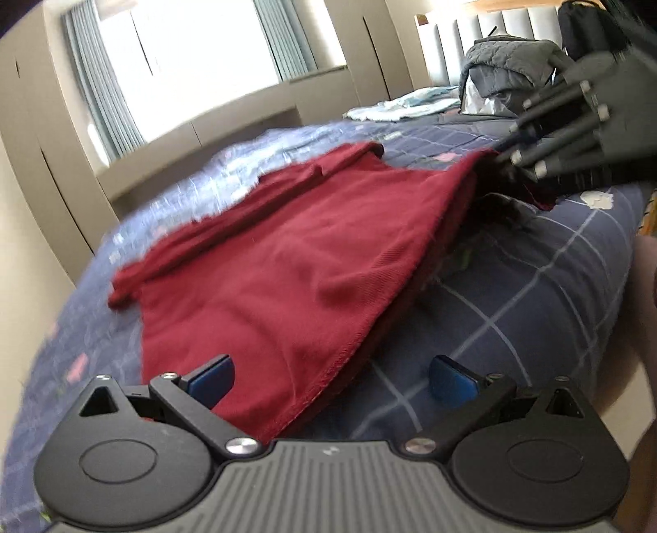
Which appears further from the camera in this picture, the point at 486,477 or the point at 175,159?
the point at 175,159

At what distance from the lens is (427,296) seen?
0.601 feet

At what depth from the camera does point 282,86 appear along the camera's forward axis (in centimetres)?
166.3

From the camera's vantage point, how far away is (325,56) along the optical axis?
1918 millimetres

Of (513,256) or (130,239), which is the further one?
(130,239)

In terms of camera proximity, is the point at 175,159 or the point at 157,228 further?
the point at 175,159

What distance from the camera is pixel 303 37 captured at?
1.880 metres

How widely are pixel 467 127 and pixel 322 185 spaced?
20.64 inches

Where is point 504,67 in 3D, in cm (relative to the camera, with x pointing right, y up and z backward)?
(46.5, 58.6, -56.5)

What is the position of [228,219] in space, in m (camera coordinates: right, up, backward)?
(-0.154, 0.095, -0.427)

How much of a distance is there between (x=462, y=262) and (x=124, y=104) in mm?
2443

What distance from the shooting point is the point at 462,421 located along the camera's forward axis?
0.227 feet

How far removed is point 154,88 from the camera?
1.683 metres

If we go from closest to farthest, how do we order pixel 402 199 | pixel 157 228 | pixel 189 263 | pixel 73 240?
pixel 402 199 → pixel 189 263 → pixel 157 228 → pixel 73 240

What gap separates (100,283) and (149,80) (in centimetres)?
213.6

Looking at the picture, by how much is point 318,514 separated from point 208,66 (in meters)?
2.636

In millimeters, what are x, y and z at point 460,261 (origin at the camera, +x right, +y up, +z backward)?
(90, 16, -203)

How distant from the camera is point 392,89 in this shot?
1.972m

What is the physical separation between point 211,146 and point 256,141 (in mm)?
709

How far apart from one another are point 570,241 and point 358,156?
0.352 meters

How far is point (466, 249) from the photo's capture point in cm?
21.0

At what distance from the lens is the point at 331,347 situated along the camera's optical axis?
0.162 metres

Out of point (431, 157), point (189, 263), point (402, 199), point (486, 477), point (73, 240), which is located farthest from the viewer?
point (73, 240)
